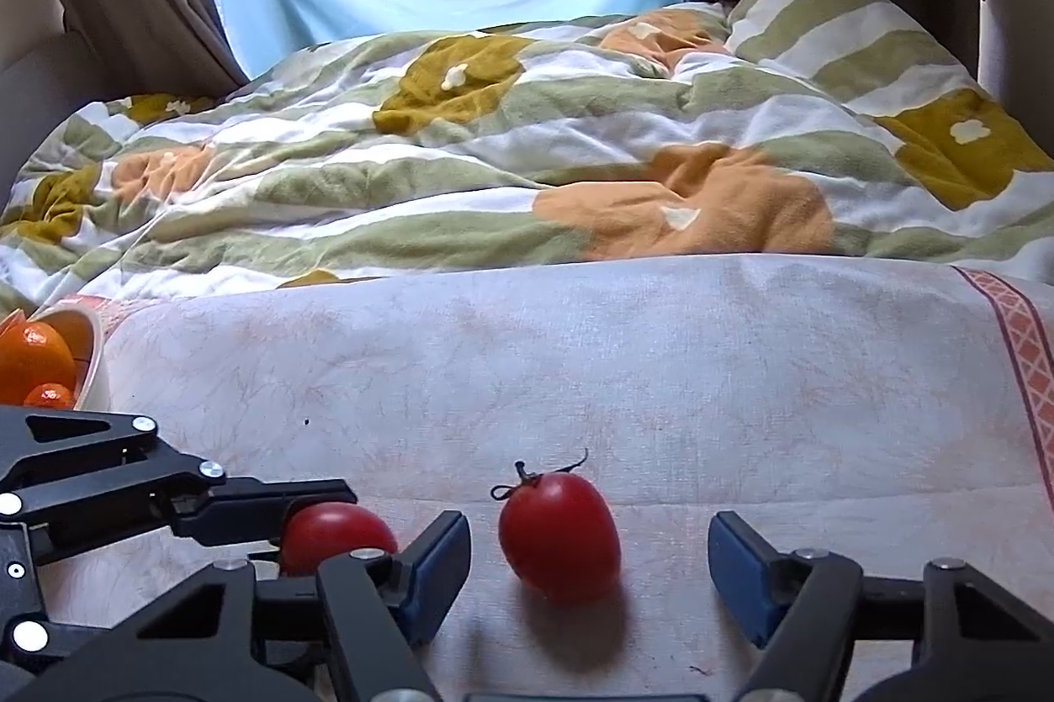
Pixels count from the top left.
If you ran np.fliplr on the photo, which side would the white cloth near (744, 380) appear on, left or right?
A. right B. left
=> B.
Cropping away the half of the image without the part of the white cloth near (744, 380), which half would be kept, left or right?
A. left B. right
=> B.
